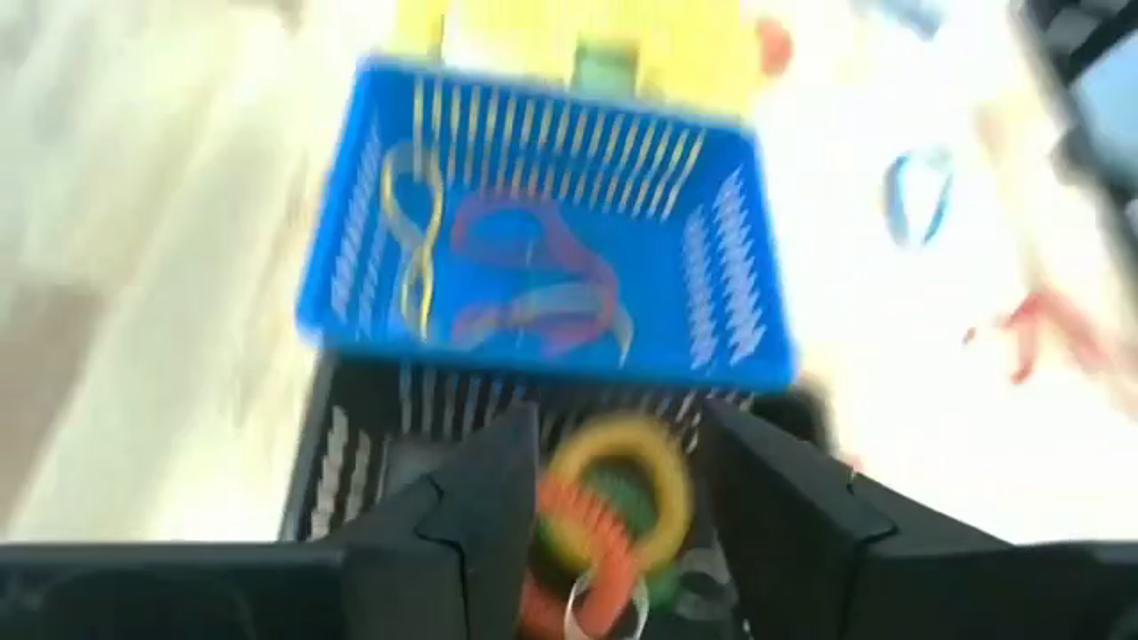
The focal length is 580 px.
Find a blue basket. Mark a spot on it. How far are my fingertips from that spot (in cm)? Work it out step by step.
Where the fingertips would meet: at (626, 425), depth ≈ 11.0 cm
Blue basket: at (543, 242), depth ≈ 24.8 cm
Ahead = object depth − fingertip depth = 24.8 − 11.0 = 13.8 cm
Right of the fingertips ≈ -2.3 cm
Down from the fingertips ≈ -5.5 cm
Straight-line distance = √(ahead² + right² + down²) = √(13.8² + (-2.3)² + (-5.5)²) = 15.0 cm
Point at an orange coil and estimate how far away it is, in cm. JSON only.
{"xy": [571, 504], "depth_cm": 17.9}
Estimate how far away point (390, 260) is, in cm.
22.2
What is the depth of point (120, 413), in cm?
18.8
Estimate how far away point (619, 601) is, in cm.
17.1
